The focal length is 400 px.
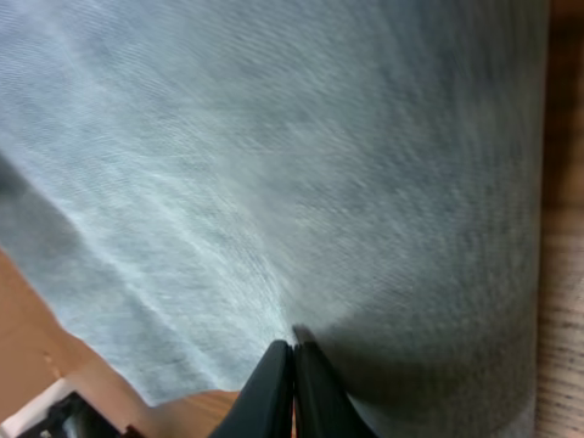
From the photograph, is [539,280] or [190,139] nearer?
[539,280]

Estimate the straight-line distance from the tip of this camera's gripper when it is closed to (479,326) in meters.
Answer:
0.052

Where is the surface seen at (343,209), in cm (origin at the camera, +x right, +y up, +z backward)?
(1.4, 0.3, -11.0)

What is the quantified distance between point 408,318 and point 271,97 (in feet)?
0.238

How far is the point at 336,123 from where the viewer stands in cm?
10.1

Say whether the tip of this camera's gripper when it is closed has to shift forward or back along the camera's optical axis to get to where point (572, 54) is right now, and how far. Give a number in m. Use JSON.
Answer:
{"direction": "back", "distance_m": 0.020}

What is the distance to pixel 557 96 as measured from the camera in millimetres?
79

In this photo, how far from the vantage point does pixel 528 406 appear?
113 mm

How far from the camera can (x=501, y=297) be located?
0.101m

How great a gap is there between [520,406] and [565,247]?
0.173 feet

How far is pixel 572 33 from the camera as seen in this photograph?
2.91 inches

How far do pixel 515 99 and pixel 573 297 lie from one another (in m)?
0.050

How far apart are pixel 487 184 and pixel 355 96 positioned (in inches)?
1.47

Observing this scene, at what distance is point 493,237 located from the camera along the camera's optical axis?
9.7cm

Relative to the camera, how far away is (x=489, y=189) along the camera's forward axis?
9.3 cm

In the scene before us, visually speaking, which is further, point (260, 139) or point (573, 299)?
point (260, 139)

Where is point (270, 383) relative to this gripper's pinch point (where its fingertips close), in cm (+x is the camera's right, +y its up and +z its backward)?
(-0.4, 0.5, 2.5)

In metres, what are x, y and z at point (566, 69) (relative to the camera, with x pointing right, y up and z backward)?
(0.054, 0.029, -0.077)

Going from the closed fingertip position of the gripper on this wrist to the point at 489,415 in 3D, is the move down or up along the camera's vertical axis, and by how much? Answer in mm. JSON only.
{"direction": "down", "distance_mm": 23}

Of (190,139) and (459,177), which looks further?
(190,139)

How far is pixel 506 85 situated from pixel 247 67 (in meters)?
0.064

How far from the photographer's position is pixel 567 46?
0.246 feet

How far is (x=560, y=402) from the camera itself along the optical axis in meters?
0.108

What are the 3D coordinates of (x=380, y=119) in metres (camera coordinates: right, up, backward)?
(0.021, 0.024, -0.095)

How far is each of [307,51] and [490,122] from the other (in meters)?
0.046
